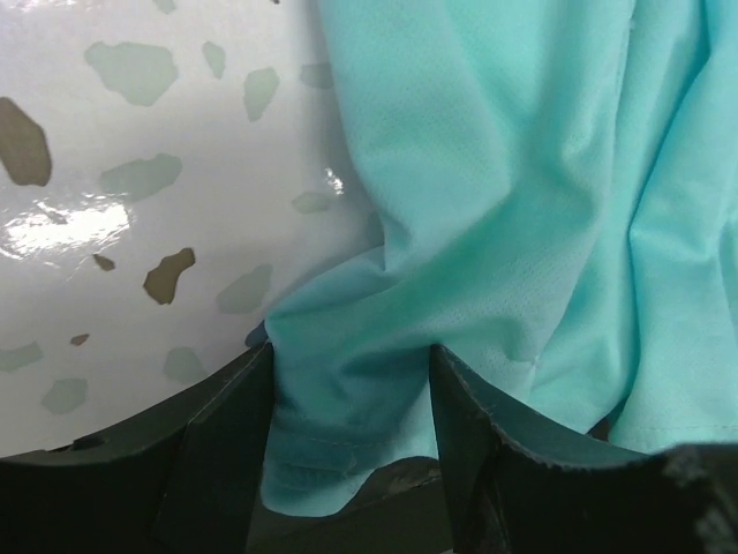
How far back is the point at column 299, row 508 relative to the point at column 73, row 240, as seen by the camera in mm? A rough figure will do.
38
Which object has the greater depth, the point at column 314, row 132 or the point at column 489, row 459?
point at column 314, row 132
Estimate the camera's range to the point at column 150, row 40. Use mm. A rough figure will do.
109
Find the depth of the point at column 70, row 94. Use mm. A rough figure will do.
108
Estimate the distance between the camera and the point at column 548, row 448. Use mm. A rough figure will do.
68
